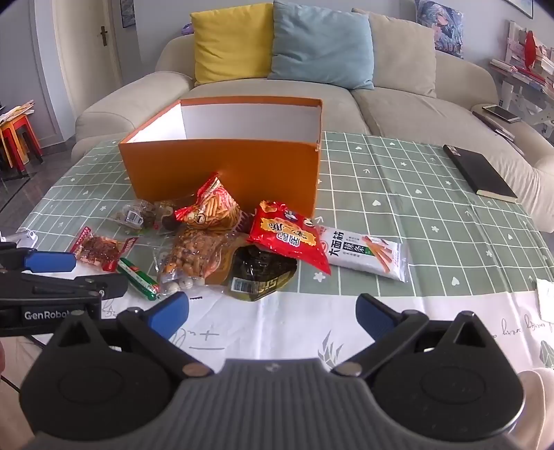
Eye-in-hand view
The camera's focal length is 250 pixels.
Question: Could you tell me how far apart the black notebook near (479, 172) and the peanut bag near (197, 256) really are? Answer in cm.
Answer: approximately 61.1 cm

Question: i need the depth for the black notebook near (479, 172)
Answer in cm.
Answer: approximately 45.0 cm

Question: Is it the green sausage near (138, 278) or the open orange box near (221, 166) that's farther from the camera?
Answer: the open orange box

